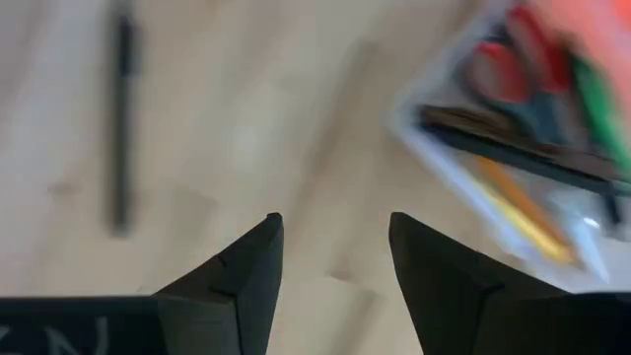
State the distance between the gripper fingertips and the orange pencil @ (522,213). Measure in meters. Digits only.

0.16

From the wrist camera view, how far is the green highlighter @ (595,106) from the fingertips? Measure in meters. Digits only.

0.19

